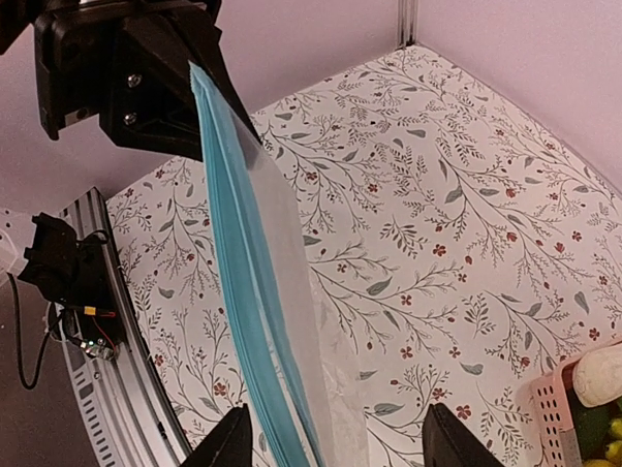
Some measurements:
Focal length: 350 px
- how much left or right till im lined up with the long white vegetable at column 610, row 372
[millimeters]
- Right: 237 mm.
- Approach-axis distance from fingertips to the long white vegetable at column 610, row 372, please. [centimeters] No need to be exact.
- 9 cm.
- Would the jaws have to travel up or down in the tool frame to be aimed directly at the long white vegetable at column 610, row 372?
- Down.
